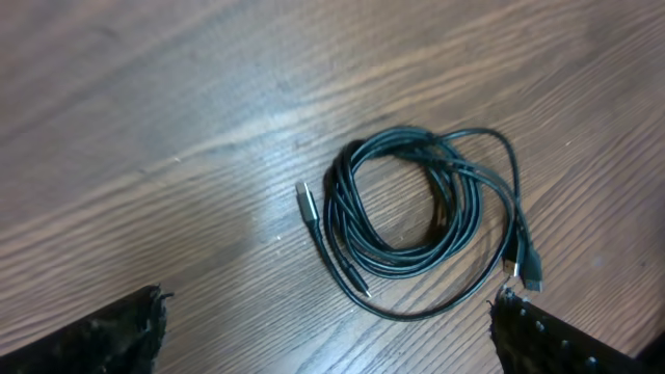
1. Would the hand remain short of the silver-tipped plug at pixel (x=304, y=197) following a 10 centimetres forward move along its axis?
Yes.
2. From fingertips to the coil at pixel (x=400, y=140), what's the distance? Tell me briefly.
Around 18.1 centimetres, I'd say.
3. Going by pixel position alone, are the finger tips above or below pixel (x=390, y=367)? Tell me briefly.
In the photo, the finger tips are above pixel (x=390, y=367).
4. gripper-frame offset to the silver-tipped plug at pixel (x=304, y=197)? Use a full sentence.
Shift 2.1 centimetres to the left, 4.4 centimetres down and 15.0 centimetres forward.
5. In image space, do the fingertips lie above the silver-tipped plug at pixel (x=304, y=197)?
No.
